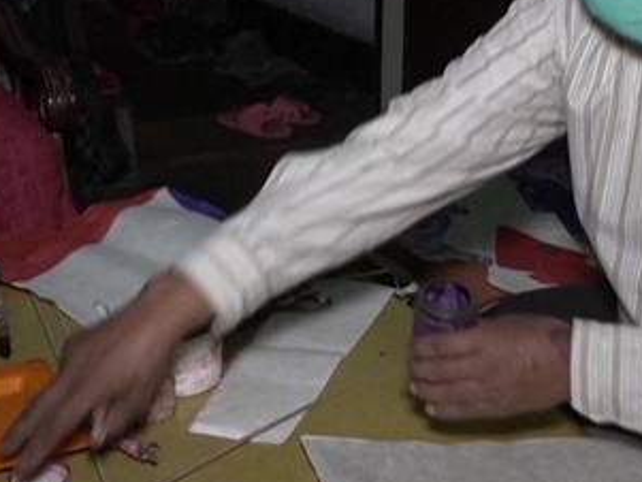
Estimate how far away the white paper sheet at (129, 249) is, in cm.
181.6
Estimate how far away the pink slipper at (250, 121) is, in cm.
463.7
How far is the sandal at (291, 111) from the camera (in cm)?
470.7
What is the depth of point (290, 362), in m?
1.559
